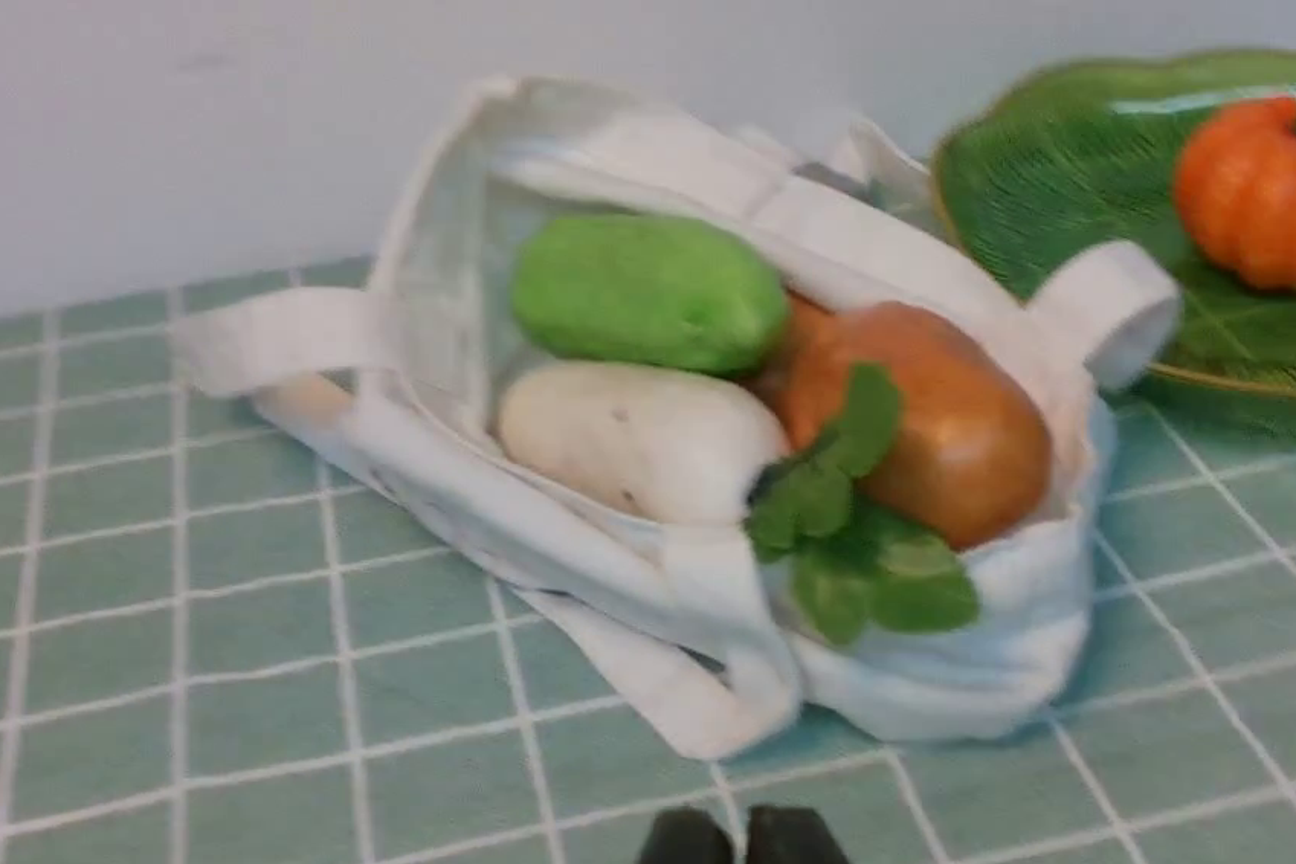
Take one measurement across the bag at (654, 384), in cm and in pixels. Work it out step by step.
Physical size ≈ 22.7 cm
Endpoints: (376, 259), (1092, 583)
Apparent size = sqrt((1092 - 376)^2 + (583 - 259)^2) = 786 px
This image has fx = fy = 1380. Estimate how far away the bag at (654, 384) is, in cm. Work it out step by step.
Distance from the camera = focal length * physical size / apparent size = 1380 * 22.7 / 786 = 39.9 cm
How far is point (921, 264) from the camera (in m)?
0.430
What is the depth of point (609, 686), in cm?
40.1
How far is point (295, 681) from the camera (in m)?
0.408
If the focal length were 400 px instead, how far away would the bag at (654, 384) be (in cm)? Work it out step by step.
Distance from the camera = focal length * physical size / apparent size = 400 * 22.7 / 786 = 11.6 cm
